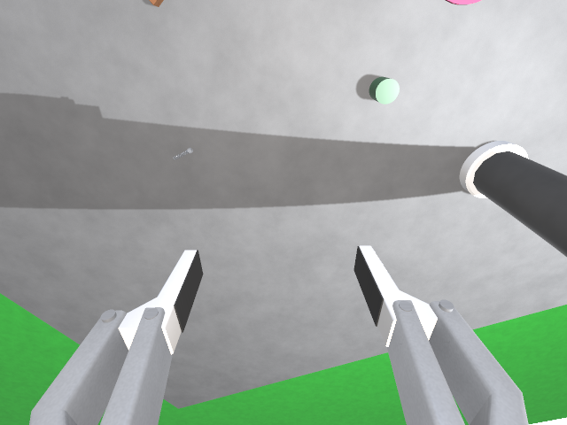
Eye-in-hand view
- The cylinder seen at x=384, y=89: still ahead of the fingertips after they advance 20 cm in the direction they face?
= Yep.
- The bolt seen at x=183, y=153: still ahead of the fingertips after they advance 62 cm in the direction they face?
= Nope.
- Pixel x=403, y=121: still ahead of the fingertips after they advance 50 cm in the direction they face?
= Nope.
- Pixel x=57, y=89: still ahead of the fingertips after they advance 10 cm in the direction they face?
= Yep.
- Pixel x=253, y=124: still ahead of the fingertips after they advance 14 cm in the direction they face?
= Yep.
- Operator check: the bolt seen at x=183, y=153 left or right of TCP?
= left
